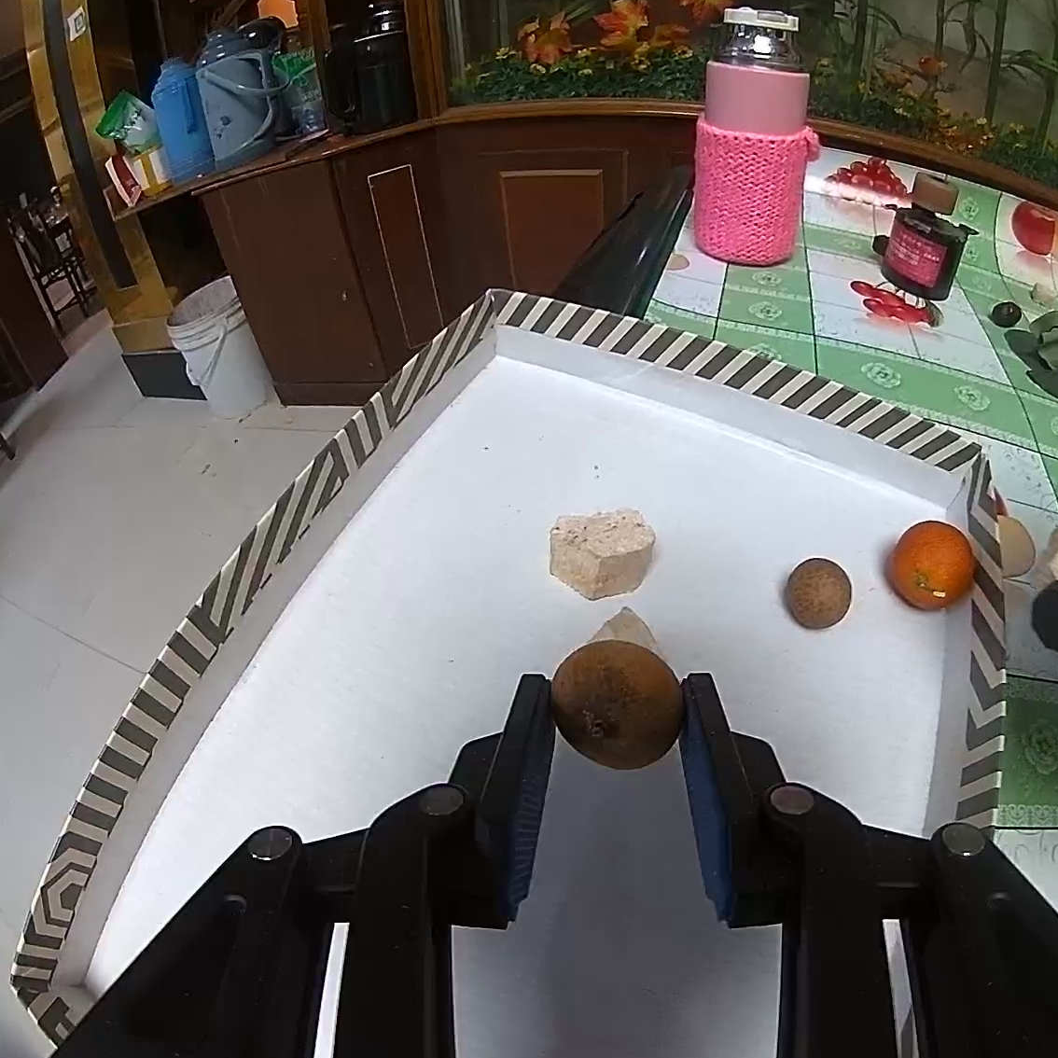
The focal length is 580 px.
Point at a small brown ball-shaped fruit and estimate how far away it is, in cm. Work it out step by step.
Position in the image: (818, 591)
Endpoints: (817, 558), (817, 630)
Size in pixels = 630 − 558 = 72 px
Real size ≈ 2.3 cm
Distance from the camera = focal length × real size ÷ size in pixels = 580 × 2.3 ÷ 72 = 18.5 cm
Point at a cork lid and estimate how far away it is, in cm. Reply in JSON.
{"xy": [935, 193], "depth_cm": 29.2}
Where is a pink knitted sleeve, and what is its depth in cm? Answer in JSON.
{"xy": [749, 163], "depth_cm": 29.9}
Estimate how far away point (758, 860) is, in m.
0.070
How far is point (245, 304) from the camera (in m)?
1.193
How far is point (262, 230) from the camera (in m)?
1.017
